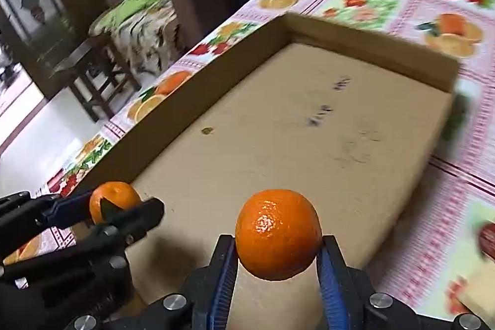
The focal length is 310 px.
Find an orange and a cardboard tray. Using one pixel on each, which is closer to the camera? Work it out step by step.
Orange: pixel (279, 232), depth ≈ 10.4 cm
Cardboard tray: pixel (334, 113), depth ≈ 25.1 cm
Compare the depths: 10.4 < 25.1
Closer to the camera: orange
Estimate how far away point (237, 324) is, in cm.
16.5
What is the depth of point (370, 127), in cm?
23.5
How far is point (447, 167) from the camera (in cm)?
20.2
